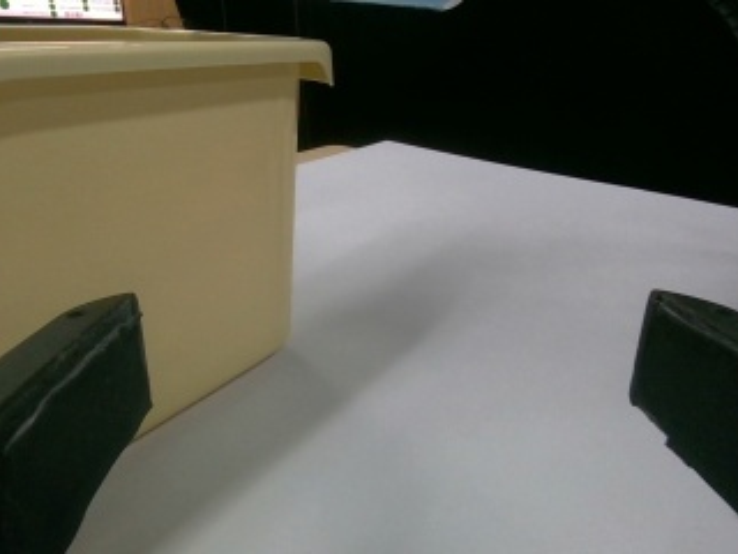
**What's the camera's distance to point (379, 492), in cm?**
19.9 cm

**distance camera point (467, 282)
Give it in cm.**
36.6 cm

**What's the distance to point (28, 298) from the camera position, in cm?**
14.9 cm

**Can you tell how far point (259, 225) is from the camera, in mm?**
225 mm

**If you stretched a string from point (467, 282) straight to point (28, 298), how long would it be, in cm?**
28.0 cm

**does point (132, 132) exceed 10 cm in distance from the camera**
yes

